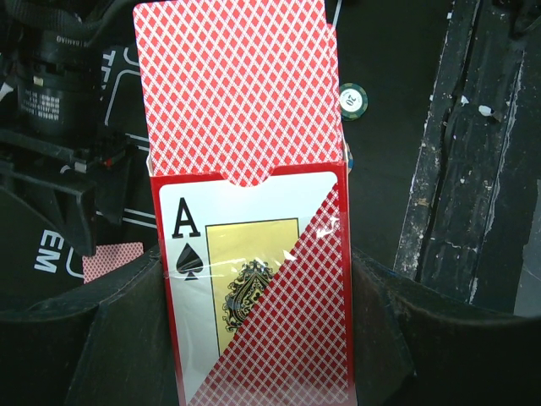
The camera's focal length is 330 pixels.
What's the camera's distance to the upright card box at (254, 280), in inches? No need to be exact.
4 in.
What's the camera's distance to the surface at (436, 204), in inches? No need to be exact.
15 in.
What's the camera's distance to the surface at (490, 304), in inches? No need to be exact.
15 in.
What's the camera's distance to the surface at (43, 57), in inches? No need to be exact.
9 in.
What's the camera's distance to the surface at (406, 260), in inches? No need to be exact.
15 in.
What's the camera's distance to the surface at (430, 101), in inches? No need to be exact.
15 in.
